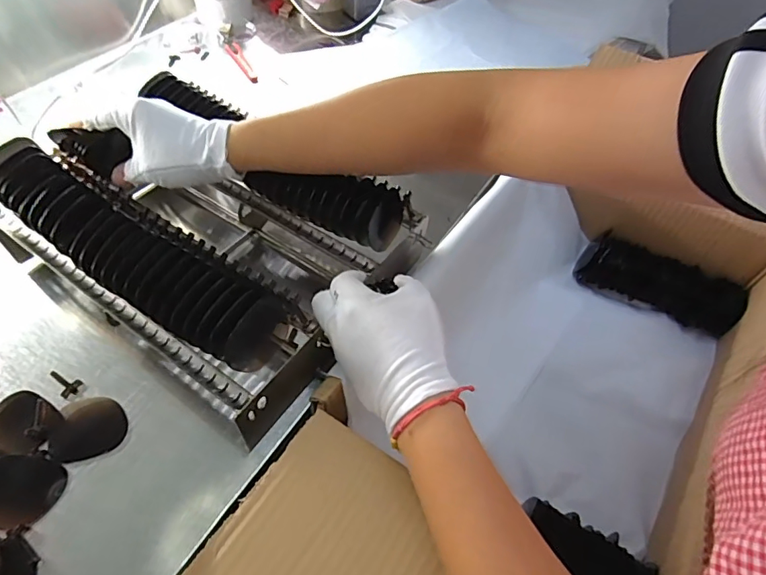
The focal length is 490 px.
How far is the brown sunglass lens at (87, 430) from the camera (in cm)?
37.4
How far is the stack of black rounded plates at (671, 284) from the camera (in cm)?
57.0
